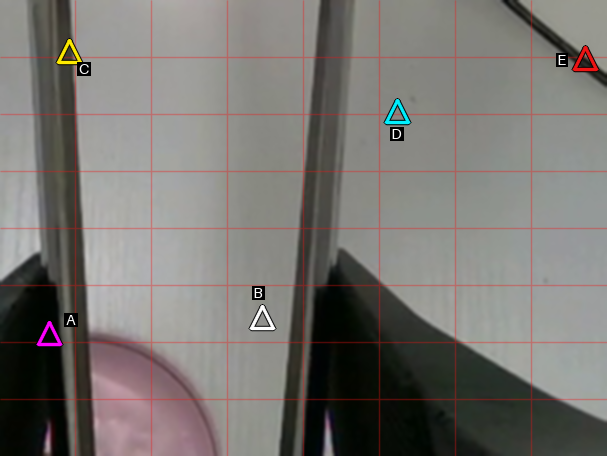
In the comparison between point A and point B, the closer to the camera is point A.
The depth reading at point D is thirty-six centimetres.
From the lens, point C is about thirty-five centimetres away.
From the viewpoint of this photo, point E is thirty-five centimetres away.
